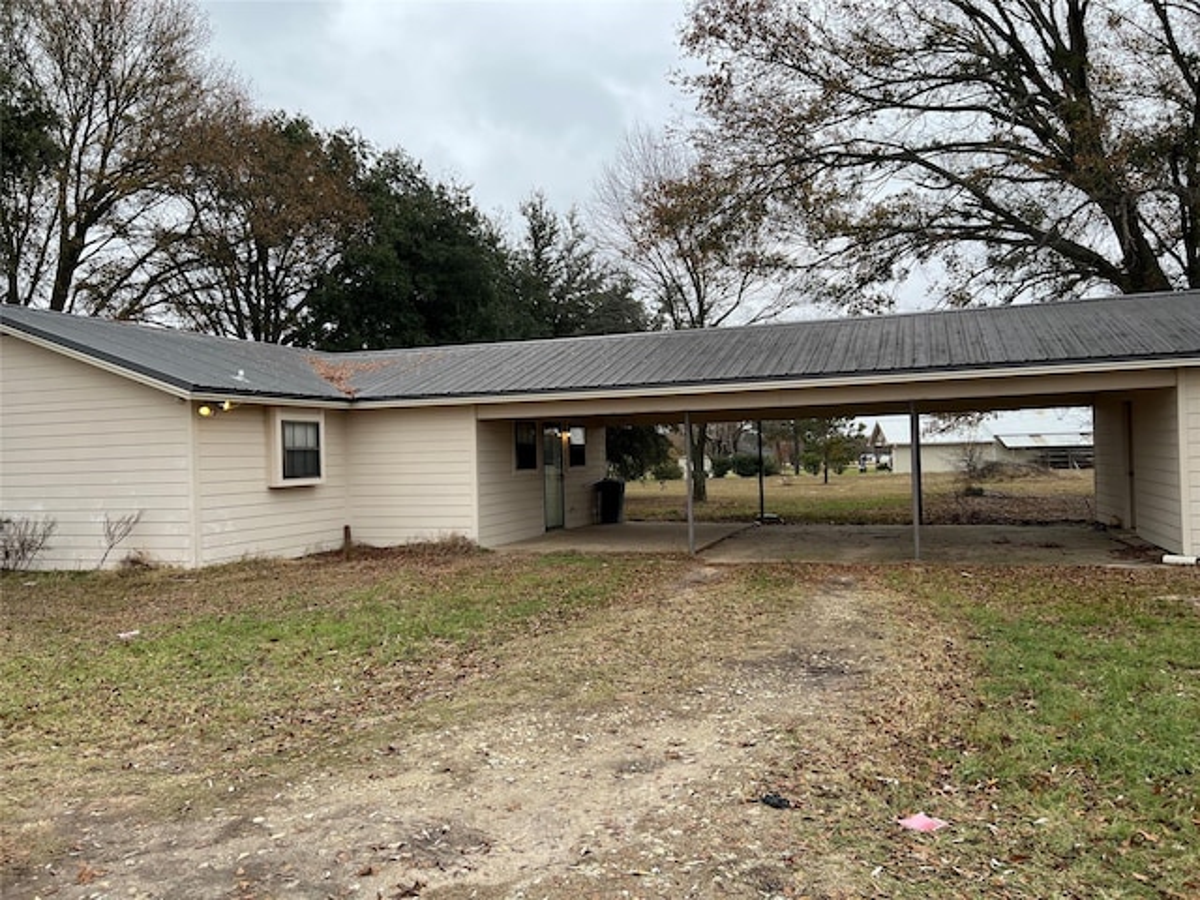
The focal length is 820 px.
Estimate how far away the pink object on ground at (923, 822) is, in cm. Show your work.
Edge pixels: (900, 819), (945, 827)
Physical size ≈ 18.0 cm
Size in the image = √((945 − 900)² + (827 − 819)²) = 46 px
Distance = focal length × physical size ÷ size in the image = 820 × 18.0 ÷ 46 = 320.9 cm
